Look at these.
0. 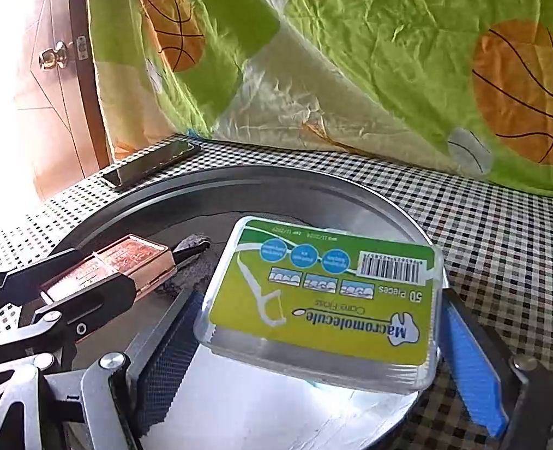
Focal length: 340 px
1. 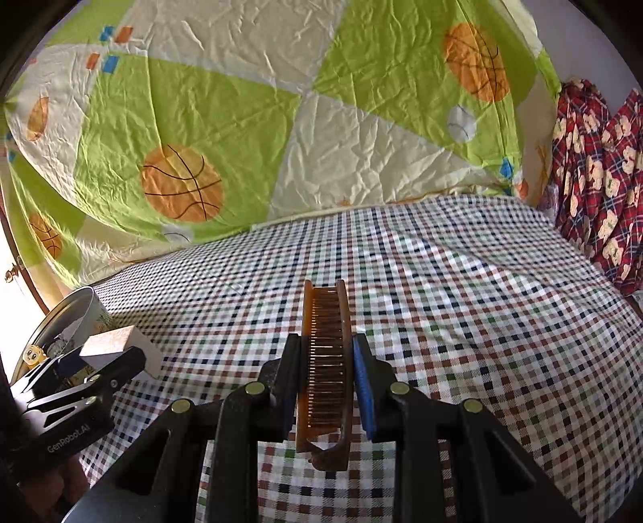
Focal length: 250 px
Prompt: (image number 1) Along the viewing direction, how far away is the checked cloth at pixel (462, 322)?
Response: around 7.2 in

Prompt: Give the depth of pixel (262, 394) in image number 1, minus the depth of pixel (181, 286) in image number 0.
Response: -6.3 in

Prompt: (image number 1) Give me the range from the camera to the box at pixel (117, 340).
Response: around 5.1 in

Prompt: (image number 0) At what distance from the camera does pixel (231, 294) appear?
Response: around 4.3 in

